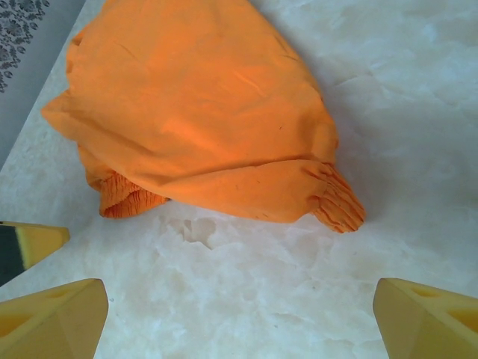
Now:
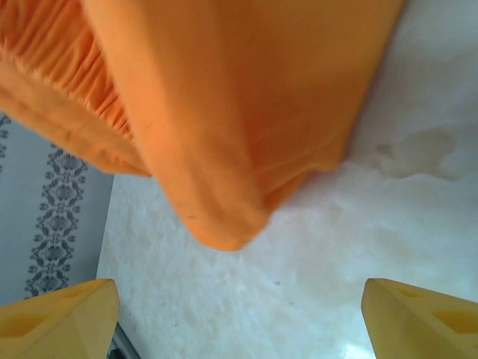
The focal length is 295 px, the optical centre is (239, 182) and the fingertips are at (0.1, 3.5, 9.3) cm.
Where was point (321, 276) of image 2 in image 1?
[138, 296]
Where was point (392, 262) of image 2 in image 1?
[175, 291]
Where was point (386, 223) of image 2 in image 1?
[178, 267]
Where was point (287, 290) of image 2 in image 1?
[117, 305]
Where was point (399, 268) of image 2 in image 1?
[177, 295]
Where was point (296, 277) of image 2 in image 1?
[124, 296]
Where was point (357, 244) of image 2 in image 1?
[161, 278]
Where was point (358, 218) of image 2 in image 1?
[166, 262]
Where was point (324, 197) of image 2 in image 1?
[152, 244]
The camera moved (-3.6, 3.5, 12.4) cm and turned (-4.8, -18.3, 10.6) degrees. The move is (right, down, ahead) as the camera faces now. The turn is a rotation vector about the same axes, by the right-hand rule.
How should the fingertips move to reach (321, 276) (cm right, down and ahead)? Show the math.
In image 1: (138, 296)
Lens distortion: small
With the camera's turn undone = (138, 296) rotated by (4.8, 18.3, -10.6) degrees = (255, 271)
Parallax in x = 255 − 321 = -66 px
Pixels from centre = 255 − 239 = 16 px
Depth = (focal length × move right − pixels from centre × move ahead) ÷ parallax = (295 × (-3.6) − 16 × 12.4) ÷ (-66) = (-1062 − 198.4) ÷ (-66) = -1260.4 ÷ (-66) = 19.1 cm
Right of the camera = (x − centre x) × depth ÷ focal length = (321 − 239) × 19.1 ÷ 295 = 5.3 cm
Down from the camera = (y − centre y) × depth ÷ focal length = (276 − 182) × 19.1 ÷ 295 = 6.1 cm
From the fingertips = (right, down, depth) − fingertips = (5.3, 6.1, 19.1) − (0.1, 3.5, 9.3) = (5.2, 2.6, 9.8) cm
Would closing now pinch that exact spot? no
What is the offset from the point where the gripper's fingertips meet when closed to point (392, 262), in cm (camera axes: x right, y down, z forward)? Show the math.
In image 1: (175, 291)
Lens distortion: small
With the camera's turn undone = (175, 291) rotated by (4.8, 18.3, -10.6) degrees = (288, 264)
Parallax in x = 288 − 392 = -104 px
Pixels from centre = 288 − 239 = 49 px
Depth = (focal length × move right − pixels from centre × move ahead) ÷ parallax = (295 × (-3.6) − 49 × 12.4) ÷ (-104) = (-1062 − 607.6) ÷ (-104) = -1669.6 ÷ (-104) = 16.1 cm
Right of the camera ≈ 8.5 cm
Down from the camera ≈ 4.4 cm
From the fingertips = (right, down, depth) − fingertips = (8.5, 4.4, 16.1) − (0.1, 3.5, 9.3) = (8.4, 0.9, 6.8) cm
Would closing now pinch that exact spot? no
